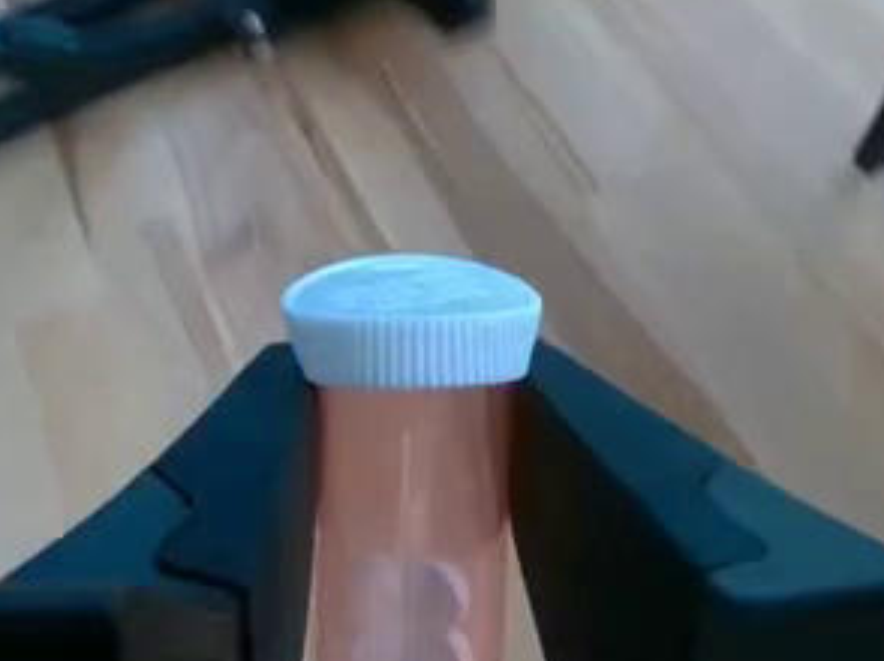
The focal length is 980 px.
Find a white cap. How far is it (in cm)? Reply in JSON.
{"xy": [416, 316], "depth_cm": 9.0}
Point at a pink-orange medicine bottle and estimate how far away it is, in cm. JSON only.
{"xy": [401, 530], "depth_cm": 9.3}
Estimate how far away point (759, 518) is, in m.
0.066
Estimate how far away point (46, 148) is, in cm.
51.3
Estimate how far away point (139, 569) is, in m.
0.060
